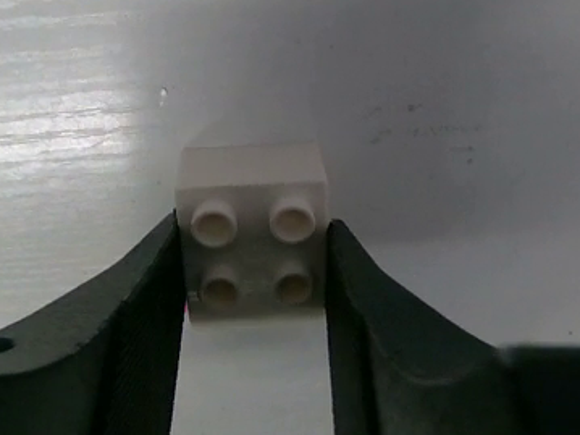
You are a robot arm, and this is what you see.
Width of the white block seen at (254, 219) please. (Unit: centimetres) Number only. 3.0
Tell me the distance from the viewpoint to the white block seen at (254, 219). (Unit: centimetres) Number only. 13.0
